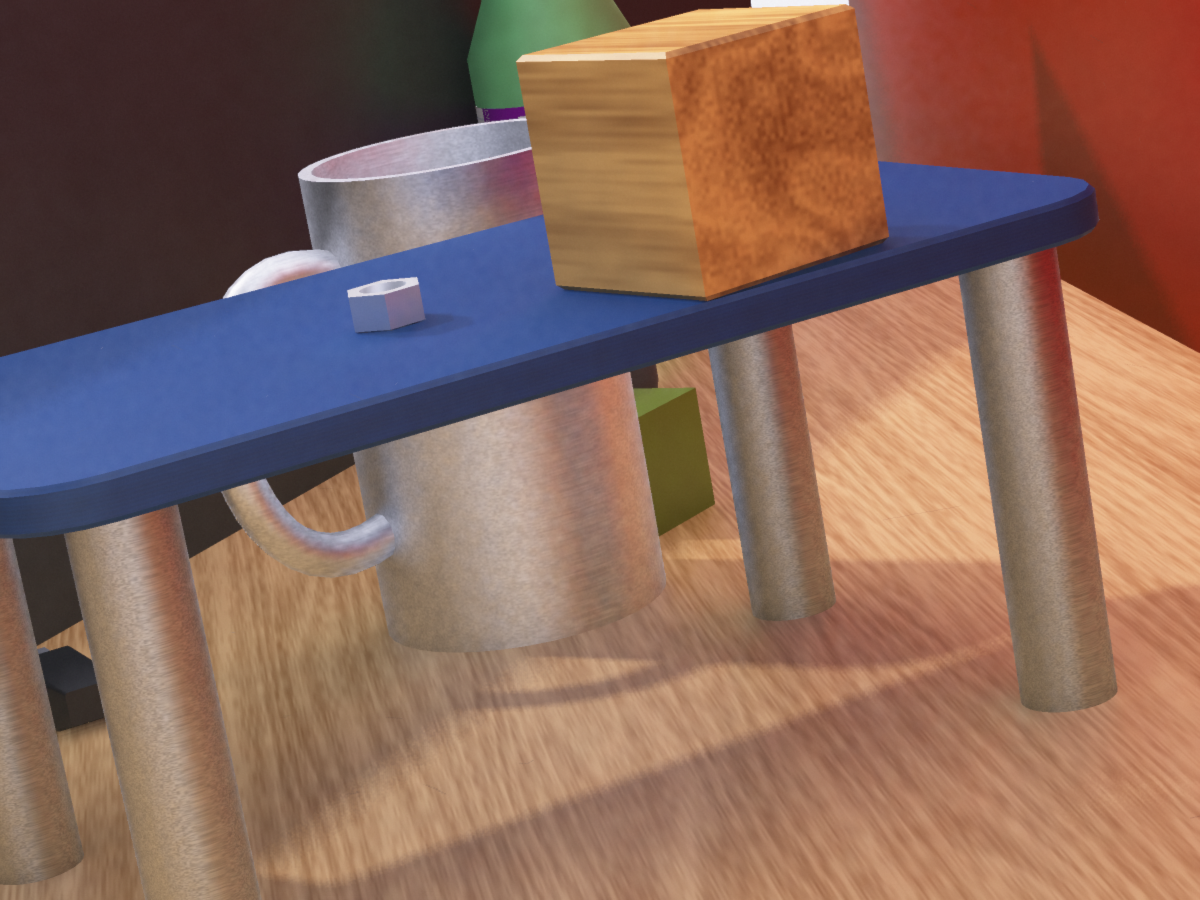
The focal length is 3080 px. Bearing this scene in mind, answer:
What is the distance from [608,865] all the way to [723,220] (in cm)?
11.6

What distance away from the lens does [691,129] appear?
519 millimetres

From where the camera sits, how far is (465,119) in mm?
939

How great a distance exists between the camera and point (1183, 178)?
3.151ft

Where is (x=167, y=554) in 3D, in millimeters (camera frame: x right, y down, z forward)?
(-68, 17, 487)

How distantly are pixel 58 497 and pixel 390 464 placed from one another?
20.7cm

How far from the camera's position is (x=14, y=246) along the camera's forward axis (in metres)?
0.747

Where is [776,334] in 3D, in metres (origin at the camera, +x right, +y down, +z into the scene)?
(0.037, -0.024, 0.652)

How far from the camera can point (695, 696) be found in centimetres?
62.7

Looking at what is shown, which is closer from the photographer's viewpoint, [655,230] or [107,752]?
[655,230]

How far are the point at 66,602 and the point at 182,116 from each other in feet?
0.450

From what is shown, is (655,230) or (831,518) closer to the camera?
(655,230)

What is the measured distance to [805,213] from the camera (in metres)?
0.536

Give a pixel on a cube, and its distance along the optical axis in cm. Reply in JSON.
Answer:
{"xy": [704, 151], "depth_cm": 52.2}

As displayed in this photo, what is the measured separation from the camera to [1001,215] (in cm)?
55.5

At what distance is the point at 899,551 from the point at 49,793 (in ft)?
0.695

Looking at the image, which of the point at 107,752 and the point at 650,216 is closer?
the point at 650,216

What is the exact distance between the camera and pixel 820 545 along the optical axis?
2.183 ft
